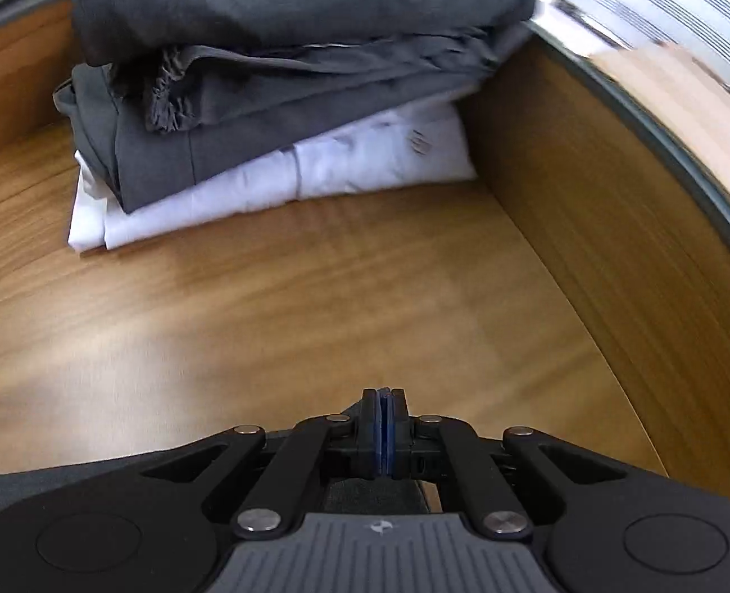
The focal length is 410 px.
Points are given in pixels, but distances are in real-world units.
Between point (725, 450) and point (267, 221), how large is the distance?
0.340m

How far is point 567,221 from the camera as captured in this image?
0.262 meters

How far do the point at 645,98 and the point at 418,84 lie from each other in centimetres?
14.0

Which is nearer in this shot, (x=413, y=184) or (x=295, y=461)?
(x=295, y=461)

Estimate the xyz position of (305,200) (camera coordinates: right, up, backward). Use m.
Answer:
(-0.043, 0.069, -0.293)

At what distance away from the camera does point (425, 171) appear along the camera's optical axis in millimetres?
302

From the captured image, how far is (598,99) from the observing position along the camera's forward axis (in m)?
0.202

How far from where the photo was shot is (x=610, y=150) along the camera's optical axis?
0.208 m

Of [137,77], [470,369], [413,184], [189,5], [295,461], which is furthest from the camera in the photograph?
[413,184]

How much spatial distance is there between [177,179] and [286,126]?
6.9cm

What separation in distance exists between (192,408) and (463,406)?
0.505 ft

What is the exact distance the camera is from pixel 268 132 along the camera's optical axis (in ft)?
0.715

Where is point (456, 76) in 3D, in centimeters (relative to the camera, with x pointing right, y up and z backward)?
(5.6, 13.8, -23.1)

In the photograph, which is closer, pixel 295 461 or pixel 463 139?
pixel 295 461

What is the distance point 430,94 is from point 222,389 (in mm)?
215

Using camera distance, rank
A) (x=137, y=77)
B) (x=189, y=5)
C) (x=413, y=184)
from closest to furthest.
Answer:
(x=189, y=5)
(x=137, y=77)
(x=413, y=184)

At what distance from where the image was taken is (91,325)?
0.737ft

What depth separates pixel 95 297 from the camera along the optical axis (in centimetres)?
23.4

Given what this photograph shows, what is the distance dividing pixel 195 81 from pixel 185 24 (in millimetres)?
40

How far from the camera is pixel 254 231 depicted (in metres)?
0.275

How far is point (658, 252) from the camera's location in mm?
199

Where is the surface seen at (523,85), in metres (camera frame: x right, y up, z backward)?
(0.110, 0.149, -0.251)

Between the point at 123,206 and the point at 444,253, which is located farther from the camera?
the point at 444,253
